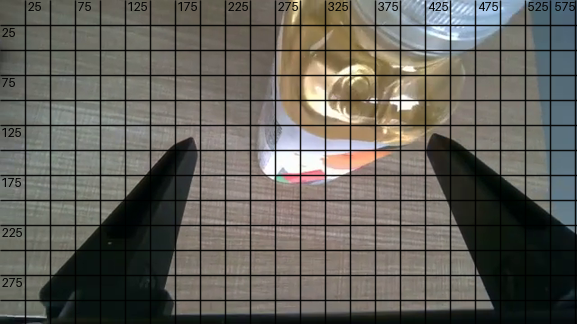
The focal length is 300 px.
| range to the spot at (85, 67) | 207 millimeters |
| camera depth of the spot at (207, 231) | 200 millimeters |
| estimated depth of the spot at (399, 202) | 227 millimeters |
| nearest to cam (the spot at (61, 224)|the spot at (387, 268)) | the spot at (61, 224) |
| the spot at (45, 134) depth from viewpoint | 195 millimeters |
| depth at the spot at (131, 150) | 203 millimeters |
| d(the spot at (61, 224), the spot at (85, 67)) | 110 millimeters |
